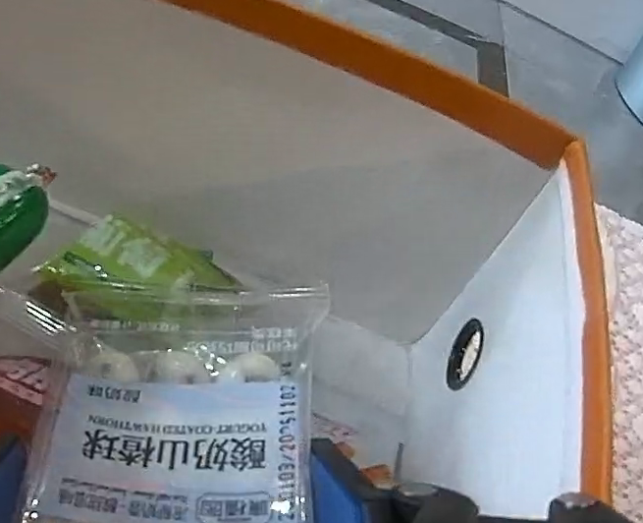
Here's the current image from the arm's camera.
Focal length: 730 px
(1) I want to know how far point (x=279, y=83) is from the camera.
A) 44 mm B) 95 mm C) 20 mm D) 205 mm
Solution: D
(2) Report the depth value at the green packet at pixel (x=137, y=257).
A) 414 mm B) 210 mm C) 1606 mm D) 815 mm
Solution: B
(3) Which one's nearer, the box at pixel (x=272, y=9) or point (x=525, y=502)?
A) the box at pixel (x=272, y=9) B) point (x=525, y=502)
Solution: B
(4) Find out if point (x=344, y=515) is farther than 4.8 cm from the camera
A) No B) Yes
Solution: B
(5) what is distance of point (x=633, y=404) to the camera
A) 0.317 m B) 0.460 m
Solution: A
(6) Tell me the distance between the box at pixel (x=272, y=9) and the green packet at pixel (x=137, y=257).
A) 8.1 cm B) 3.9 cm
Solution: A
